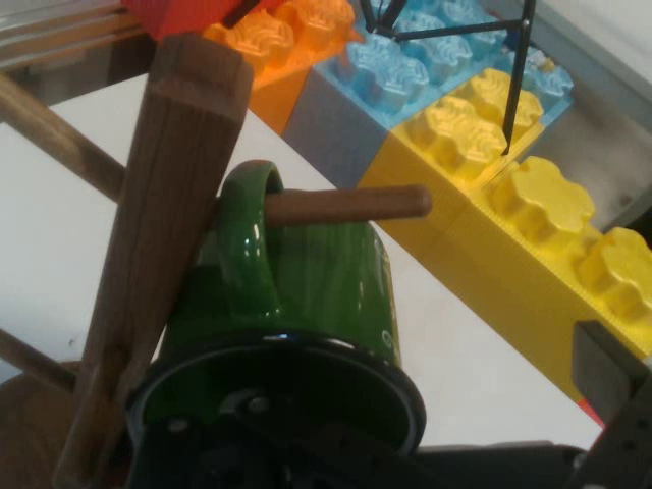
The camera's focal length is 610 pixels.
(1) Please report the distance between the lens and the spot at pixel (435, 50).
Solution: 1038 mm.
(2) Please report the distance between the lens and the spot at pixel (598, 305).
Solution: 826 mm.
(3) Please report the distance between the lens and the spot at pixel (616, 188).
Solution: 2101 mm.
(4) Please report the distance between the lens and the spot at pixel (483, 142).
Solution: 903 mm.
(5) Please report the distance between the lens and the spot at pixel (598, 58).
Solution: 1171 mm.
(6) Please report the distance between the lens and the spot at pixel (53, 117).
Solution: 158 mm.
